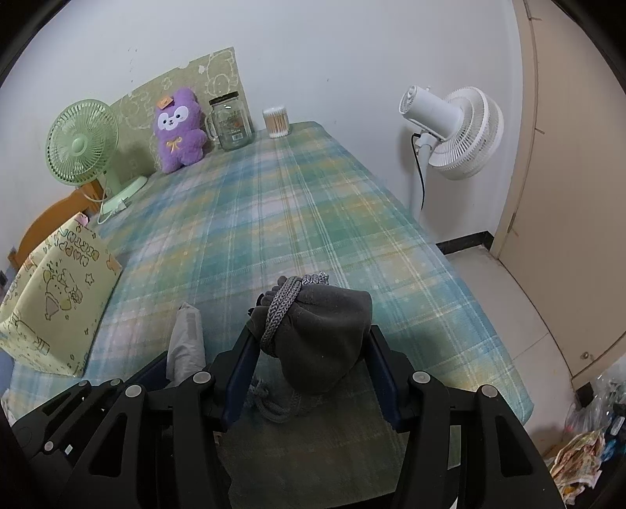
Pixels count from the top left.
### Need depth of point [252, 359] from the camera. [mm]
roughly 98 millimeters

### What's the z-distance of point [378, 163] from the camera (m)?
roughly 0.710 meters

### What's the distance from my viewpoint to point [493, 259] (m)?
roughly 1.008 meters

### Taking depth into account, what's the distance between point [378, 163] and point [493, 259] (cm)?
roughly 85.4 centimeters

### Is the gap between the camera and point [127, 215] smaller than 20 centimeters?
no

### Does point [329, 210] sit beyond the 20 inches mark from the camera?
no

